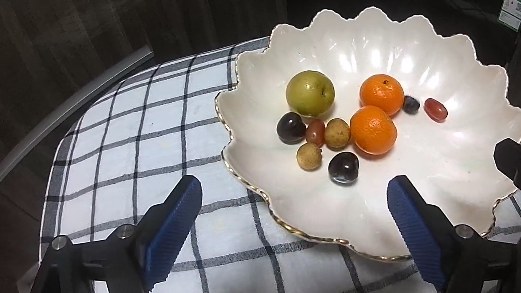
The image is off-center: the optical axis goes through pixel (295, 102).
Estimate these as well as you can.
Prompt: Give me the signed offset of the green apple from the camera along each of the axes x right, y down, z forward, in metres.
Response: [0.015, -0.014, 0.246]

